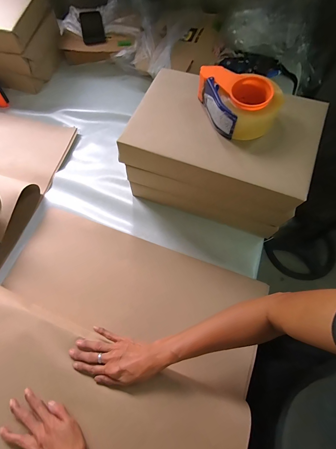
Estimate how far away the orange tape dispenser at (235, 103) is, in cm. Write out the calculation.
Edge pixels: (198, 98), (283, 98)
Actual span ≈ 16.9 cm
Apparent span = 283 − 198 = 85 px
Focal length ≈ 220 px
Depth = focal length × actual span ÷ apparent span = 220 × 16.9 ÷ 85 = 43.7 cm
